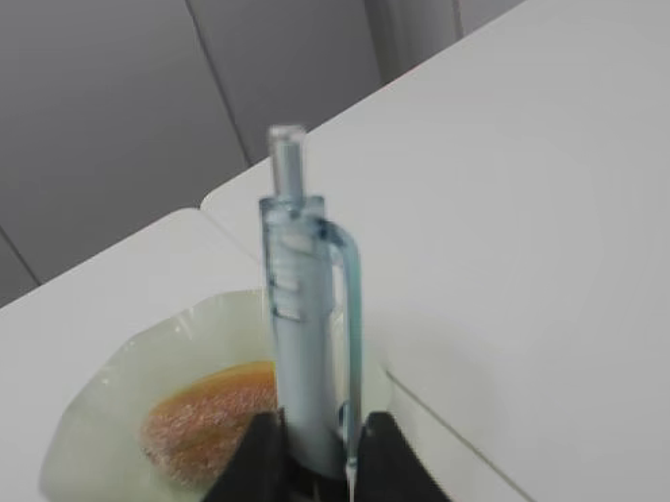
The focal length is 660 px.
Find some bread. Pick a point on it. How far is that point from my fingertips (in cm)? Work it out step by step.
Where the fingertips would meet: pixel (318, 431), depth ≈ 12.1 cm
Bread: pixel (193, 429), depth ≈ 39.6 cm
Forward = object depth - fingertip depth = 39.6 - 12.1 = 27.5 cm
Right of the fingertips ≈ -7.7 cm
Down from the fingertips ≈ 5.6 cm
Straight-line distance = √(forward² + right² + down²) = √(27.5² + (-7.7)² + 5.6²) = 29.1 cm
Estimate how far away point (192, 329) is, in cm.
49.6
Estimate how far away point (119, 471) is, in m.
0.445
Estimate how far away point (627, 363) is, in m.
0.416
